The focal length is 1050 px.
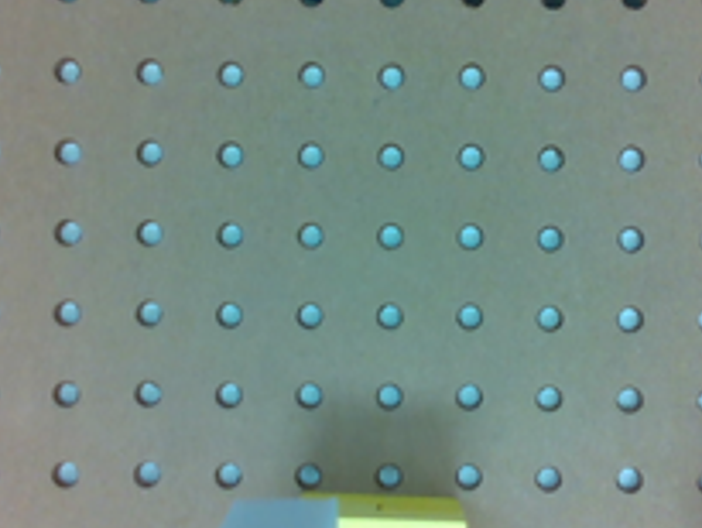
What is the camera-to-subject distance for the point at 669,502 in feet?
1.068

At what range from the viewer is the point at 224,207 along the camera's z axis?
0.329 meters

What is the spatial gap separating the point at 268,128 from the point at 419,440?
0.354 ft

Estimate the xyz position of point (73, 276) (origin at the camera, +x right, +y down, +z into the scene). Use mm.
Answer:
(-86, 4, 331)

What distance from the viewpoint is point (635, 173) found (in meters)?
0.324

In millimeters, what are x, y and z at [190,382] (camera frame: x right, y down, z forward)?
(-50, 37, 330)

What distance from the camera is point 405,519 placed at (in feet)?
0.983

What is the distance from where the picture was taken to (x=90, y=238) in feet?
1.084

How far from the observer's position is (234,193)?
0.328m

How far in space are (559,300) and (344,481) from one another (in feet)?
0.289

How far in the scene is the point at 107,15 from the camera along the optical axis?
1.078 feet

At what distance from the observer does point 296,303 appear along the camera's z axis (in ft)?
1.078

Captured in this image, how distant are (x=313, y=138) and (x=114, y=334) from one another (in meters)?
0.087

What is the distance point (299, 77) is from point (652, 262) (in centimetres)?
12.4

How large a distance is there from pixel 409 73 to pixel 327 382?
9.9 cm

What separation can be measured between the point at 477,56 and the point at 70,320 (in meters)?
0.151

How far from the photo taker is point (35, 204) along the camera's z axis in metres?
0.331

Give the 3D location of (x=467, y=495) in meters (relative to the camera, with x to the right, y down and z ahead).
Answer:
(0.036, 0.072, 0.328)
